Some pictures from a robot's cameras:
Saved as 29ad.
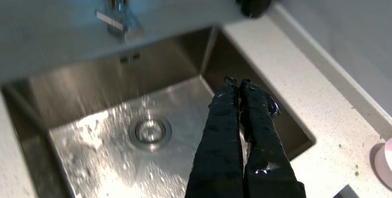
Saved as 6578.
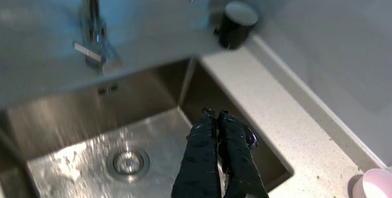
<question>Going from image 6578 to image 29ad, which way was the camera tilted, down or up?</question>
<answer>Down</answer>
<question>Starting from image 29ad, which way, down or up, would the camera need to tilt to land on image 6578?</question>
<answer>Up</answer>
